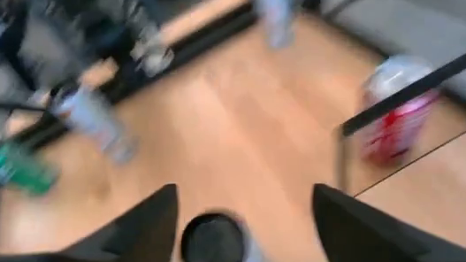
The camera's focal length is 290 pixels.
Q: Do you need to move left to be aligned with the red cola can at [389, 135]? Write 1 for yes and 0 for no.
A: 0
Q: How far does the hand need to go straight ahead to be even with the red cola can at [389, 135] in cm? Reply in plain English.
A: The approach depth from the fingertips to the red cola can at [389, 135] is about 20.1cm.
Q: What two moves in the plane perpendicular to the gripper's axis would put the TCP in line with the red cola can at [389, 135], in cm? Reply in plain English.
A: In the gripper's own frame, pointing the fingers straight at the red cola can at [389, 135] calls for a shift of 17.4cm right and 3.9cm down.
